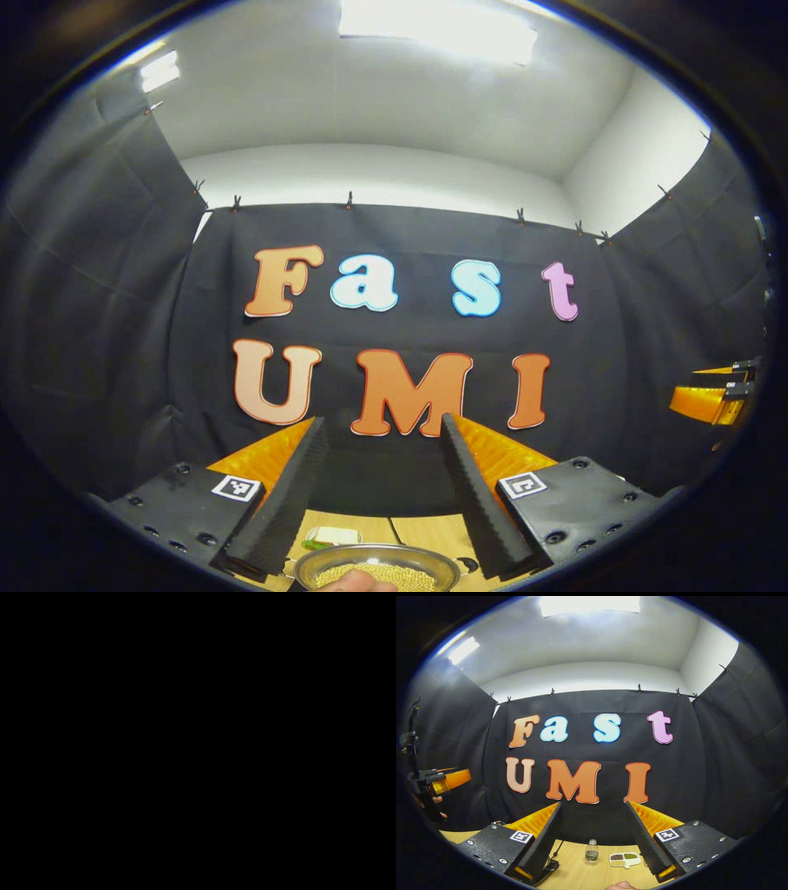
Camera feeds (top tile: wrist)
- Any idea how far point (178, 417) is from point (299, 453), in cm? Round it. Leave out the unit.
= 91
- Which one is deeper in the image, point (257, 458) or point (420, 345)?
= point (420, 345)
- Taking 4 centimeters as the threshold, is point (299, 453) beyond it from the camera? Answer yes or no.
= Yes
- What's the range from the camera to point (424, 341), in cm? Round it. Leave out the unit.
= 66
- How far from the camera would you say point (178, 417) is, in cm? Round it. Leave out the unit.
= 56
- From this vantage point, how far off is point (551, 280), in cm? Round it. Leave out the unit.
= 74
